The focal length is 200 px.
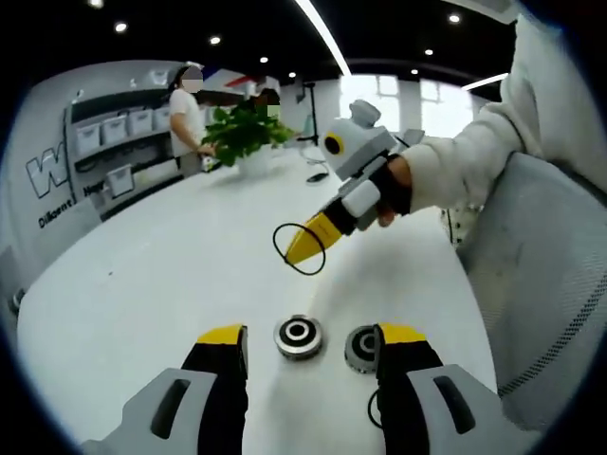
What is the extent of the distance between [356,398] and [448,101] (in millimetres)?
5682

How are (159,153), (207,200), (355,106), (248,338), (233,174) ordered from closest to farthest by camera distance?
(248,338) < (355,106) < (207,200) < (233,174) < (159,153)

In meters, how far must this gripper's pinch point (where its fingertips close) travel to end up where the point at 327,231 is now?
0.08

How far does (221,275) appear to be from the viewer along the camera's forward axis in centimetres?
25.4

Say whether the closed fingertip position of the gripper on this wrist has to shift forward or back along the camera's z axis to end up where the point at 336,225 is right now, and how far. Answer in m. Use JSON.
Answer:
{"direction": "forward", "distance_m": 0.051}

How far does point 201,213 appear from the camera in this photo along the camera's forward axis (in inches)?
18.31

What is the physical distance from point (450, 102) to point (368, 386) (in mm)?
5680

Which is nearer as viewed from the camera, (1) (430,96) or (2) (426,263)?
(2) (426,263)

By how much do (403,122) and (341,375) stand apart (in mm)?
5212

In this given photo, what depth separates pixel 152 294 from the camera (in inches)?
8.40

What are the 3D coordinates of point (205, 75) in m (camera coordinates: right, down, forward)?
(-1.767, -2.706, 2.330)

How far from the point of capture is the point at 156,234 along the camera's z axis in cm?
38.1

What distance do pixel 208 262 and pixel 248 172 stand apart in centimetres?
55.8

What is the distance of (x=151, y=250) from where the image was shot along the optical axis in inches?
12.54

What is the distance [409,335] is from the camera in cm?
8.3

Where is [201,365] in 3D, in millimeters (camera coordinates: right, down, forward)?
(-45, 57, 62)

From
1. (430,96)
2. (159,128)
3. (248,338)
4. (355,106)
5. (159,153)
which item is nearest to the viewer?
(248,338)

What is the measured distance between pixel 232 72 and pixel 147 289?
14.265 feet

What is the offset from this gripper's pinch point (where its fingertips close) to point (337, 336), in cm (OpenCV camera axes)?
(2.4, 3.8, 5.2)

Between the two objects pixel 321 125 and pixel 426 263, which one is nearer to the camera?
pixel 426 263

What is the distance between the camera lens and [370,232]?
33.0 centimetres

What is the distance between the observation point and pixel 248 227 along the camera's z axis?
379mm

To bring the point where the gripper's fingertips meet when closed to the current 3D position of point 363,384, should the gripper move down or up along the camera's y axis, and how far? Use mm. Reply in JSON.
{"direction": "down", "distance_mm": 63}

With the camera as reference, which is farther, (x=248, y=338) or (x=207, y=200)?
(x=207, y=200)

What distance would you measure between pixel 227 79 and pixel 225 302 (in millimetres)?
4211

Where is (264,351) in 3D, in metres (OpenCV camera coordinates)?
(-0.039, 0.108, 0.156)

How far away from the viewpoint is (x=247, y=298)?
0.711 feet
